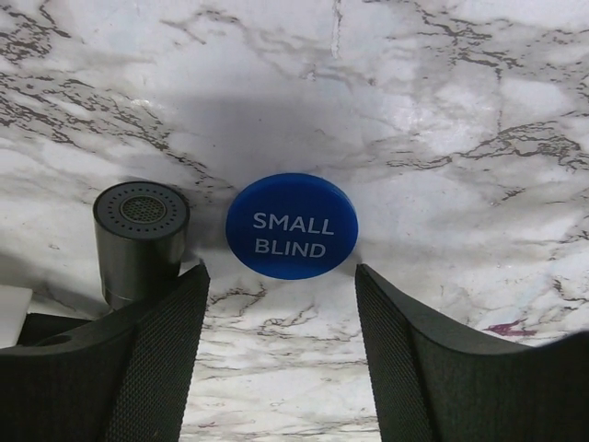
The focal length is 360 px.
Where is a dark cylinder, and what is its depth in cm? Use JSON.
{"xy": [141, 239], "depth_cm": 10.6}
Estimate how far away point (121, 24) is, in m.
0.092
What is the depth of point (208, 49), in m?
0.096
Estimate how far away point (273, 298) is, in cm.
16.3
